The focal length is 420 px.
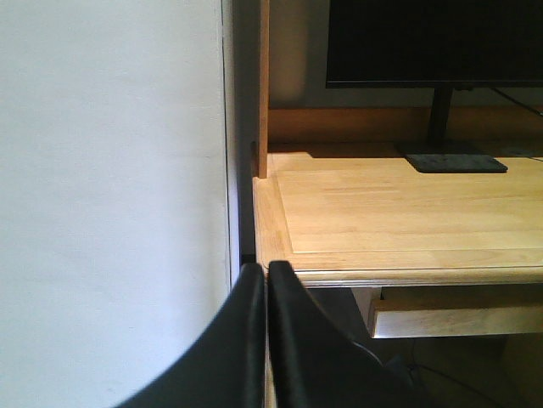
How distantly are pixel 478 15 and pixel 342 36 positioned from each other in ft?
0.805

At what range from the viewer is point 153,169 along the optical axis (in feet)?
2.484

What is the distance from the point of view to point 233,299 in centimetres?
9.2

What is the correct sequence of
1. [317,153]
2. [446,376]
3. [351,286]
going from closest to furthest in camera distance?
[351,286]
[317,153]
[446,376]

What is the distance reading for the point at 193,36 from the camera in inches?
26.46

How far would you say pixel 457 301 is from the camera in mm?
551

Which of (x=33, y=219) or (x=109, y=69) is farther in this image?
(x=33, y=219)

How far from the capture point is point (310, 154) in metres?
0.902

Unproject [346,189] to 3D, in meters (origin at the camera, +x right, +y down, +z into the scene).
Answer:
(0.145, 0.007, 0.727)

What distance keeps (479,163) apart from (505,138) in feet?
0.788

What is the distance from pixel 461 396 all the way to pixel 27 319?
1134 mm

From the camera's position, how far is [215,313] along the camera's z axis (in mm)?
885

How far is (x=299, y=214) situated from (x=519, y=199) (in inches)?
14.51

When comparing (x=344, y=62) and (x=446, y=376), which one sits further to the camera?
(x=446, y=376)

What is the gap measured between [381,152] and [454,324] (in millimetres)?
438

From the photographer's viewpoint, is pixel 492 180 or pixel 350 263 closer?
pixel 350 263

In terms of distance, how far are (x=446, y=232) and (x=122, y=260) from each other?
58.9cm

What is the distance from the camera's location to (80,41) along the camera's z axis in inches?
26.26

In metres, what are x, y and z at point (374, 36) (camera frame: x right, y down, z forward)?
(0.200, -0.267, 0.757)

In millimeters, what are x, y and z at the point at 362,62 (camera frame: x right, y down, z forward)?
(183, -226, 774)

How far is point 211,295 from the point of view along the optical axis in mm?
871

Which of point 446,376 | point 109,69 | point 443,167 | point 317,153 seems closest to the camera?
point 109,69

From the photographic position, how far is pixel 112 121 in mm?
719
